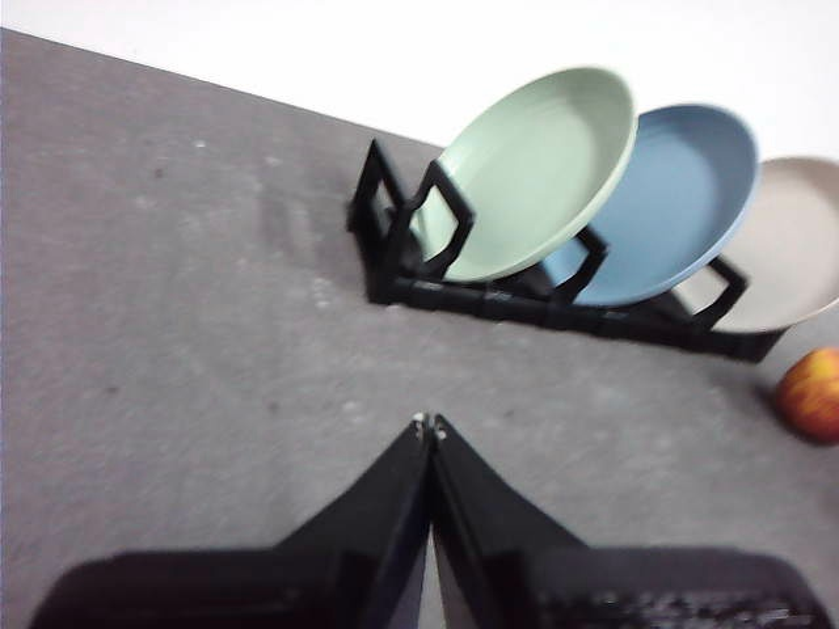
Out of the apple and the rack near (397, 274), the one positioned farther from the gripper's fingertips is the apple.
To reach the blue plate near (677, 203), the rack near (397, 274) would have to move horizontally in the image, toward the right.
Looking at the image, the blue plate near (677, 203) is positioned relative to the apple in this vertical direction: up.
